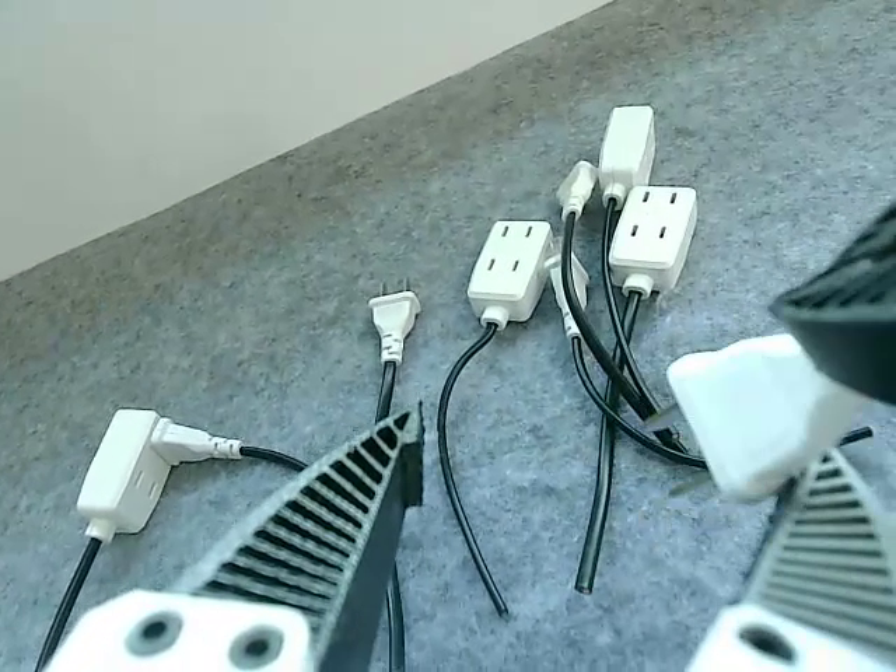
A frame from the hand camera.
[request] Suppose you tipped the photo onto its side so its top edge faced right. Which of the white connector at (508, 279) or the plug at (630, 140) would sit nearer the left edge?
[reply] the white connector
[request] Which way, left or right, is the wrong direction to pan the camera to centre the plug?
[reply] left
